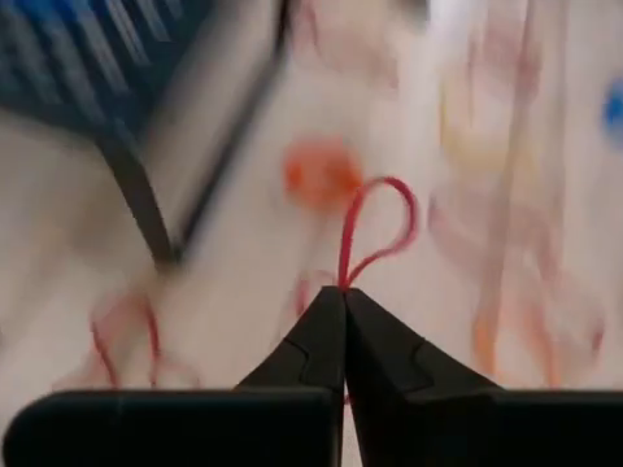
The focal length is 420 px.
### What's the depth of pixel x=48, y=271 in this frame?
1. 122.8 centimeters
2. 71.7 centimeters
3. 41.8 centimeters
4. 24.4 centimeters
4.

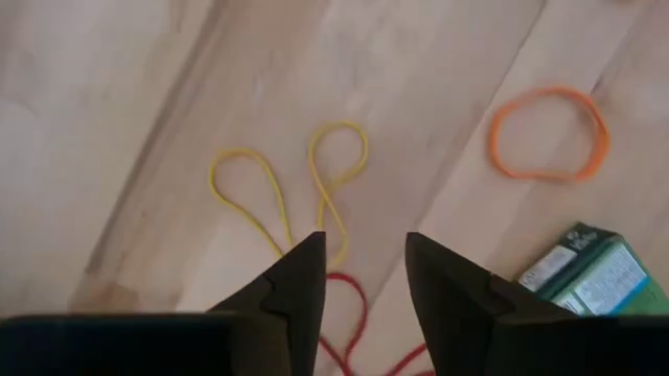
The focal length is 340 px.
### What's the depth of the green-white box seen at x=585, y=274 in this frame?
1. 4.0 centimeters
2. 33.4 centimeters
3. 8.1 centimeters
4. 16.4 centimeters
4.

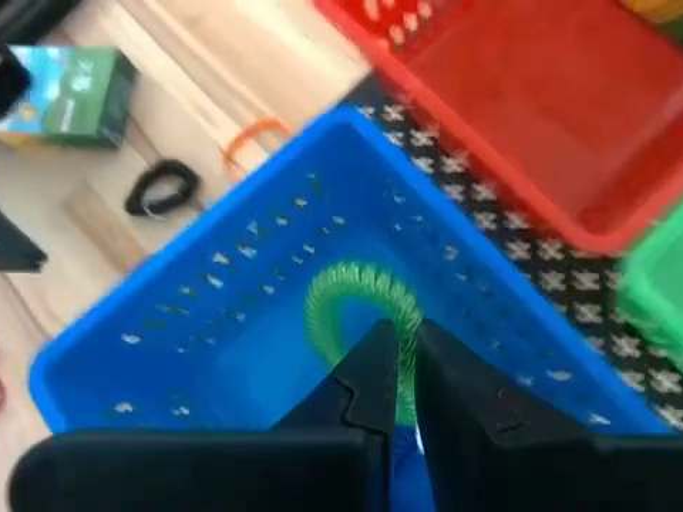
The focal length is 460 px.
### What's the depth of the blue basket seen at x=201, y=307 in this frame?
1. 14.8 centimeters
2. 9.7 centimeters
1.

